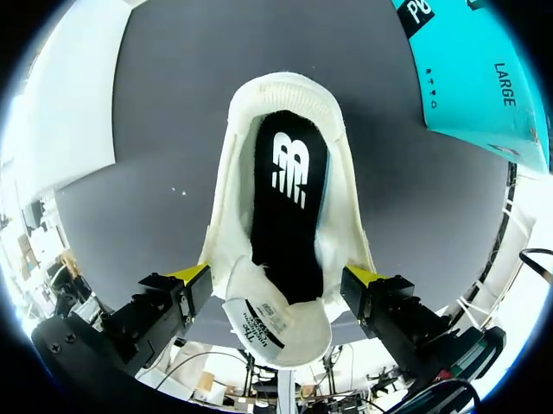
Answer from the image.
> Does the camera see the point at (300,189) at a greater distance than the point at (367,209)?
No
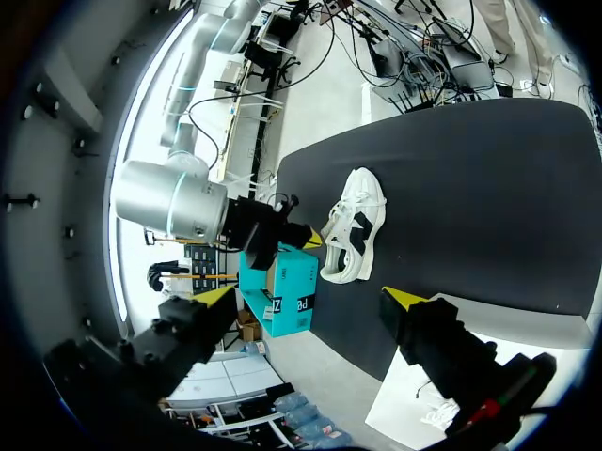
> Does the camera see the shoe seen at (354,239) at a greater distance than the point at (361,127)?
No
